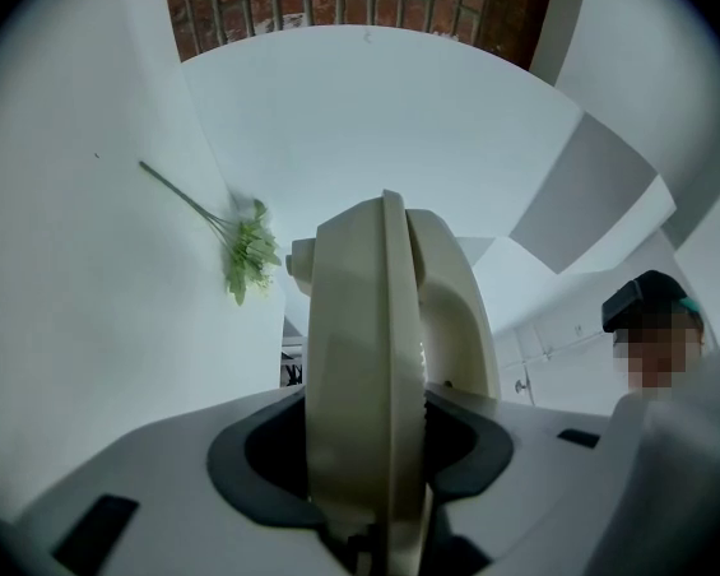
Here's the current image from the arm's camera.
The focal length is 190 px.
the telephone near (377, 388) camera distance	7.5 centimeters
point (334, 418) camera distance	7.2 centimeters
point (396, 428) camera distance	6.7 centimeters
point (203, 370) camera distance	20.4 centimeters
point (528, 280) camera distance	81.3 centimeters
